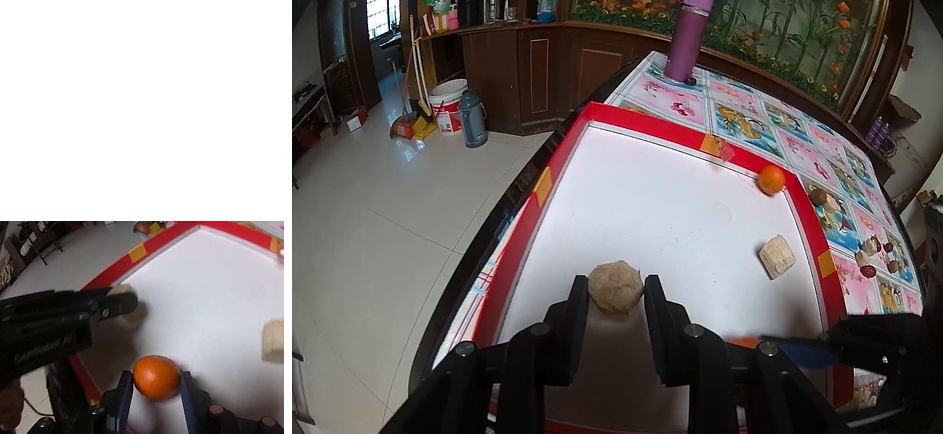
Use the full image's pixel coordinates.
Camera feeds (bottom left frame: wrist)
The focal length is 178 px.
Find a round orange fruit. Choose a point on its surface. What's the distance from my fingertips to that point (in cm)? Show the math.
Where the fingertips would meet: pixel (158, 378), depth ≈ 12.9 cm
Round orange fruit: pixel (155, 378), depth ≈ 11.3 cm
Forward = object depth − fingertip depth = 11.3 − 12.9 = -1.6 cm
Right of the fingertips ≈ -0.1 cm
Down from the fingertips ≈ -0.5 cm
Straight-line distance = √(forward² + right² + down²) = √((-1.6)² + (-0.1)² + (-0.5)²) = 1.7 cm
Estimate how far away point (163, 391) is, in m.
0.113
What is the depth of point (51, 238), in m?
2.454
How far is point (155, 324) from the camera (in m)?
0.167
